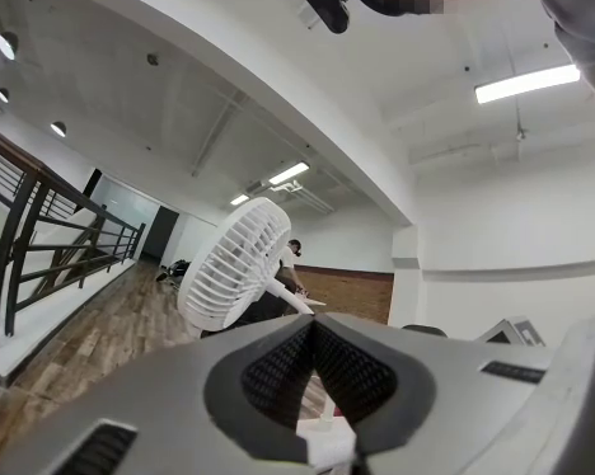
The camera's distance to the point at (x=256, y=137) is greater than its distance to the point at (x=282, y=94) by 2.18 metres.
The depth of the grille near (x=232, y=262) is 0.15 metres.
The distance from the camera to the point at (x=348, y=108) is 1.65 metres.
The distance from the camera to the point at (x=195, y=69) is 2.03 metres.
